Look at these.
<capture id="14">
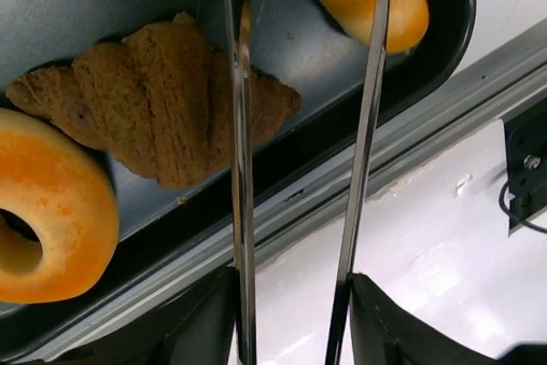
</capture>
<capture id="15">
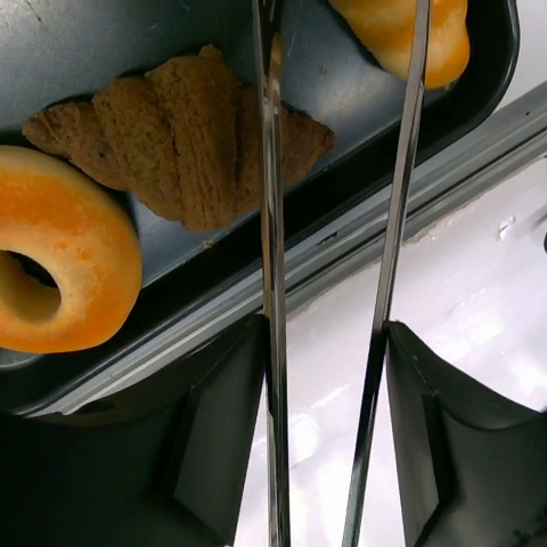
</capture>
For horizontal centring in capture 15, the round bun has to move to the right.
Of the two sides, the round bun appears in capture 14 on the left.
